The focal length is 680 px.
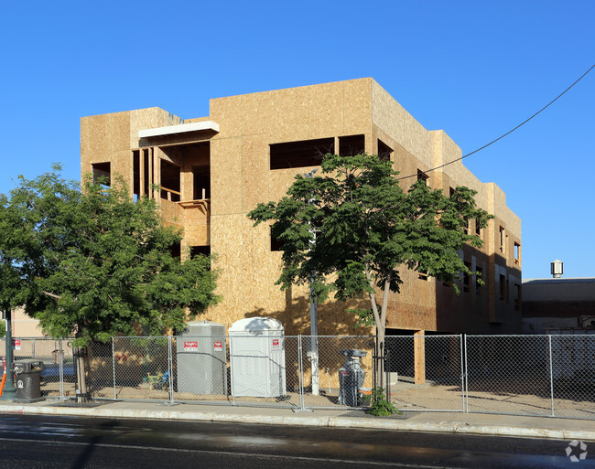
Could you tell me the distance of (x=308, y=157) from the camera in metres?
32.1

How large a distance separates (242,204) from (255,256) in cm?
208

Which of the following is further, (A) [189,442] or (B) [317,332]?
(B) [317,332]

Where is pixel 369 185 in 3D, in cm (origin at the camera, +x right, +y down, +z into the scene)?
(189, -130, 1775)

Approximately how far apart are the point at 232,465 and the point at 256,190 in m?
15.5

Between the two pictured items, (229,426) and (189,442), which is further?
(229,426)

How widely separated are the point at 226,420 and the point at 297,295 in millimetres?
8195

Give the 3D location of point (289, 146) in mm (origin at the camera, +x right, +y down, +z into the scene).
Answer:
(-335, -3787, 29141)

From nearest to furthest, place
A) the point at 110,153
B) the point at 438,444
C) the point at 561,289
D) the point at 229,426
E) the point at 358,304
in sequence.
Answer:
the point at 438,444, the point at 229,426, the point at 358,304, the point at 110,153, the point at 561,289

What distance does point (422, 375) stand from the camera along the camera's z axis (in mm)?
26625

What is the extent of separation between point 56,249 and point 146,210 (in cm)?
297

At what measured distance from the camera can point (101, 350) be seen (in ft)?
89.3

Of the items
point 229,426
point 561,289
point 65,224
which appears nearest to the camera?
point 229,426

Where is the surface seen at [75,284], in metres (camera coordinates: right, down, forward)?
(-5.98, 1.36, 18.20)

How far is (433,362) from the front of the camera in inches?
1577

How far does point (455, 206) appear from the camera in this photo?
1792 cm

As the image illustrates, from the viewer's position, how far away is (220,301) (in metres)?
23.5

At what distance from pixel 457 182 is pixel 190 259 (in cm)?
1603

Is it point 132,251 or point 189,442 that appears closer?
point 189,442

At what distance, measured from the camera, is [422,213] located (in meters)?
17.8

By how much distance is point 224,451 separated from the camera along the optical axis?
480 inches

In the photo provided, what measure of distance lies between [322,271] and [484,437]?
6.35m

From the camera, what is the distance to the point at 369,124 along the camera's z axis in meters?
23.9
